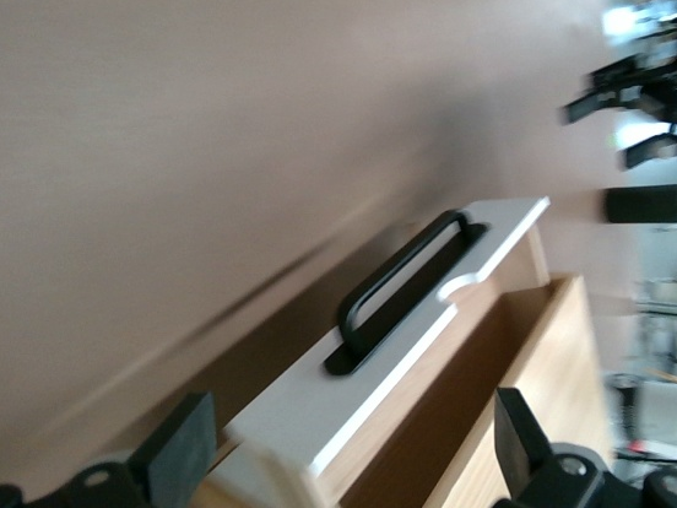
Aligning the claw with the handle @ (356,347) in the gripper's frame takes 0.3 inches left and 1.2 inches down.
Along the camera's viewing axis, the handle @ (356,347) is 11.7 inches out.
